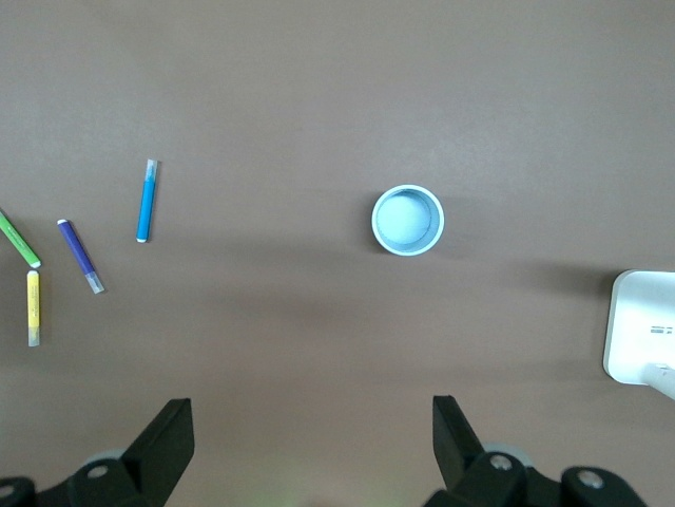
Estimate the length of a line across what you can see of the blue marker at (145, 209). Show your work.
Physical span: about 13.2 cm
Edge pixels: (141, 242), (152, 159)
Span in the image = sqrt((152 - 141)^2 + (242 - 159)^2) = 84 px
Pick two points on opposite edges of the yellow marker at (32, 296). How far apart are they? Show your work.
Physical span: about 13.2 cm
Edge pixels: (32, 270), (34, 345)
Span in the image = sqrt((34 - 32)^2 + (345 - 270)^2) = 75 px
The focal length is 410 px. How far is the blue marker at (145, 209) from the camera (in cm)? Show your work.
Depth = focal length * physical span / span in the image = 410 * 13.2 / 84 = 64.4 cm
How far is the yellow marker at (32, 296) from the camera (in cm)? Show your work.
Depth = focal length * physical span / span in the image = 410 * 13.2 / 75 = 72.2 cm
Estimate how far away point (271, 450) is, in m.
0.684
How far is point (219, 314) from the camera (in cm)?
66.0
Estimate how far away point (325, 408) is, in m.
0.662
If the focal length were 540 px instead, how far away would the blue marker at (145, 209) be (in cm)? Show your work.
Depth = focal length * physical span / span in the image = 540 * 13.2 / 84 = 84.9 cm
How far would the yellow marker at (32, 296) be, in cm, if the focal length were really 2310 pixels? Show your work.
Depth = focal length * physical span / span in the image = 2310 * 13.2 / 75 = 406.6 cm
